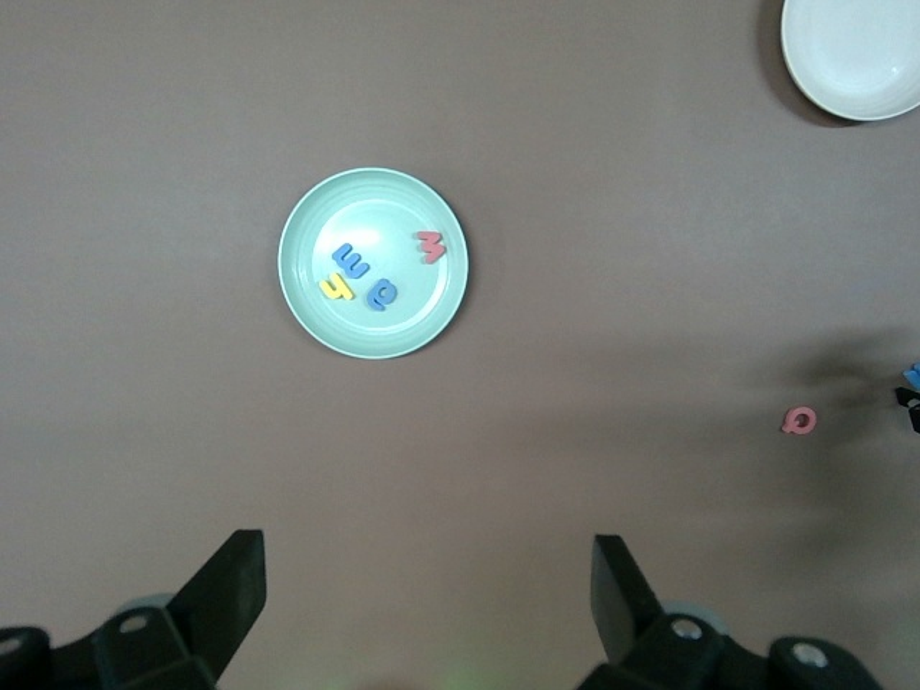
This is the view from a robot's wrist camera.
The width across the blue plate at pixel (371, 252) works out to 19.9 centimetres.
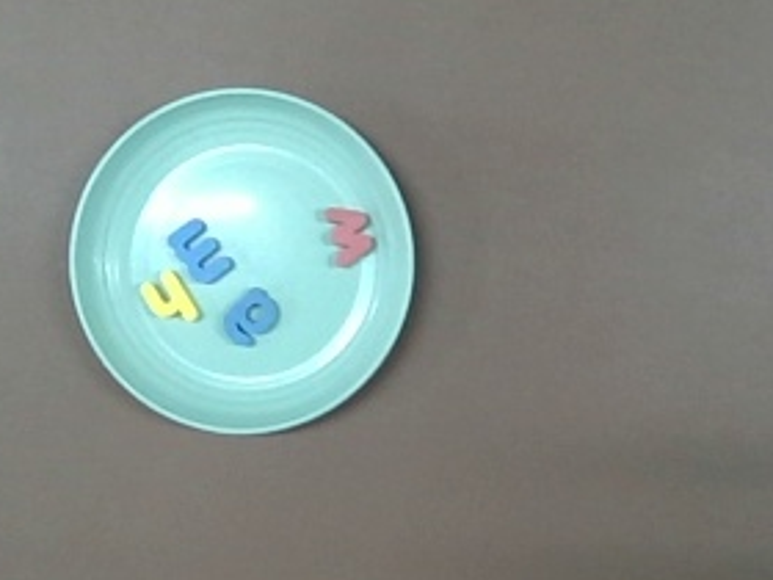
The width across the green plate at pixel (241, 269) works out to 19.9 centimetres.
